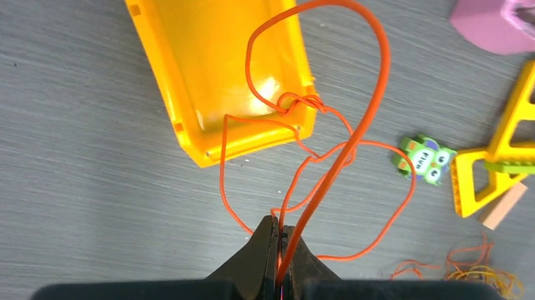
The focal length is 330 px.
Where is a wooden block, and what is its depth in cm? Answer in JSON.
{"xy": [496, 211], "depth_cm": 46.6}
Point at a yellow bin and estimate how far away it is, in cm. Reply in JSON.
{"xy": [194, 32], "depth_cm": 31.3}
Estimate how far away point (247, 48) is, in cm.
32.7
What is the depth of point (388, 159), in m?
0.413
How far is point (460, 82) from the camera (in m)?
0.389
